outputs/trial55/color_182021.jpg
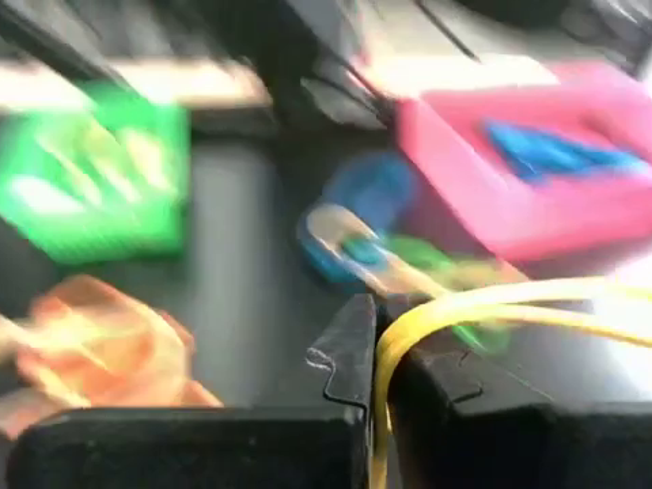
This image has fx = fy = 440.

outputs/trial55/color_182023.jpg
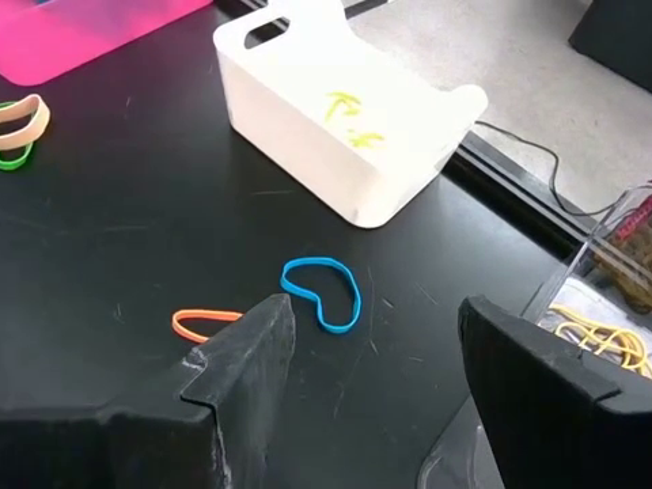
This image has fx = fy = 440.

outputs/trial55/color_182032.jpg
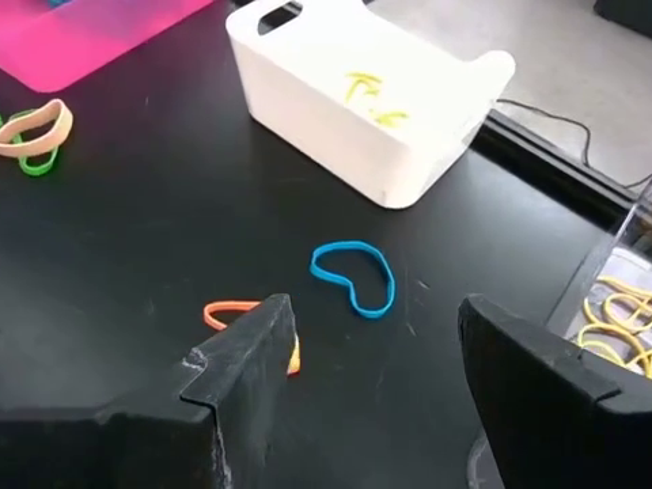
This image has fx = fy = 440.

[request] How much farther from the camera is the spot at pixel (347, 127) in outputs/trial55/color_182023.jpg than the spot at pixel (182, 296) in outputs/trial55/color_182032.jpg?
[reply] 4.4 inches
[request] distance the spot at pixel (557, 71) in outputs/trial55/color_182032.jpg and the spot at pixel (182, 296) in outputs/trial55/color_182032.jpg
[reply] 79.9 inches
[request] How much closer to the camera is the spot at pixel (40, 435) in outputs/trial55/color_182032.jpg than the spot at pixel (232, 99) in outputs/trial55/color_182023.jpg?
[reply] 13.1 inches
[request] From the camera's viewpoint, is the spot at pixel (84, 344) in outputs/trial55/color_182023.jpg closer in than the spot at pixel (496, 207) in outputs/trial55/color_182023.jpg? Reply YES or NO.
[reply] YES
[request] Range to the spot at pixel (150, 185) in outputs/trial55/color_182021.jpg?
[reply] 12.5 inches
